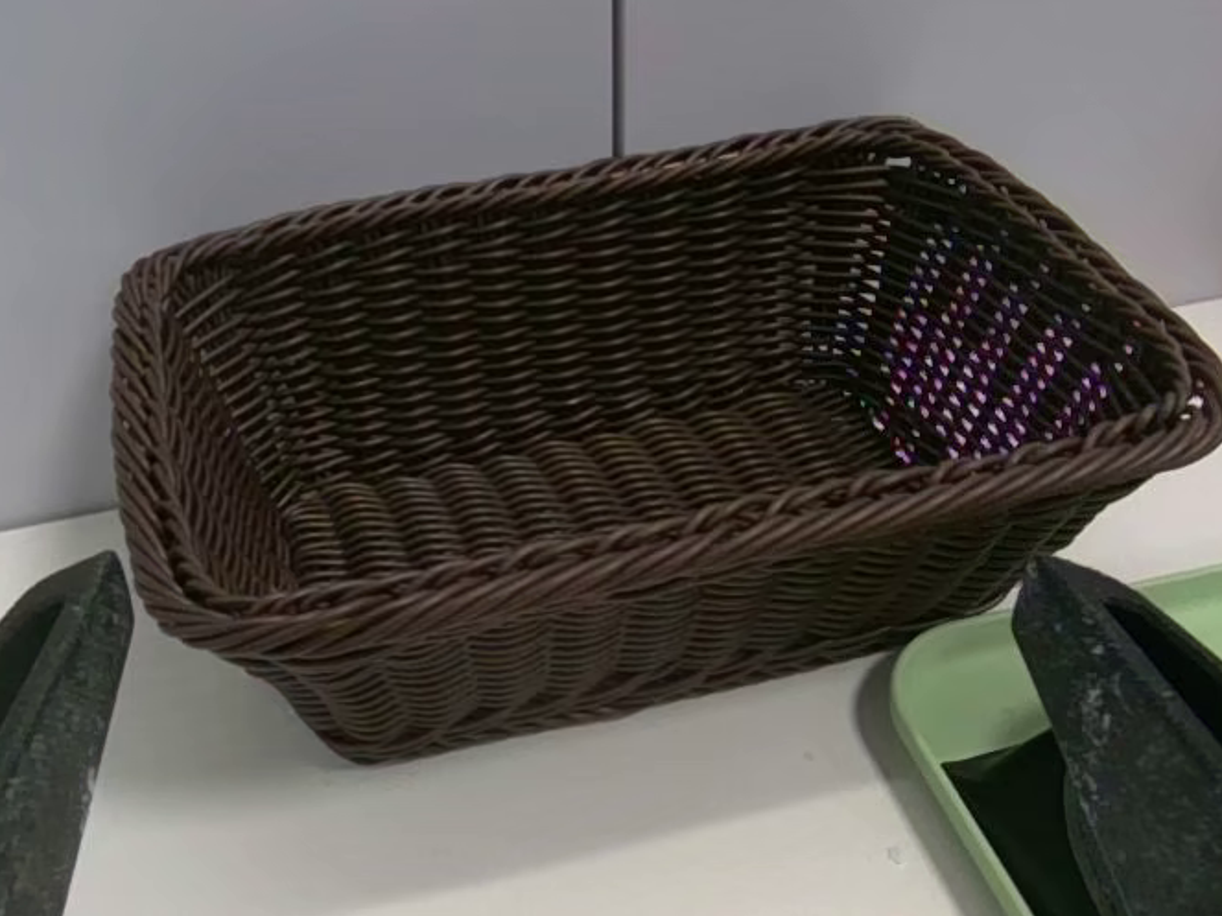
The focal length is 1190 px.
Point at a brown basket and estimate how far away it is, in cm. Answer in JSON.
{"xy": [603, 432], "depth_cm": 46.8}
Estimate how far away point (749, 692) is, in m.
0.381
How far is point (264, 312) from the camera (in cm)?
41.9
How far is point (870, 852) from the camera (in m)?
0.335
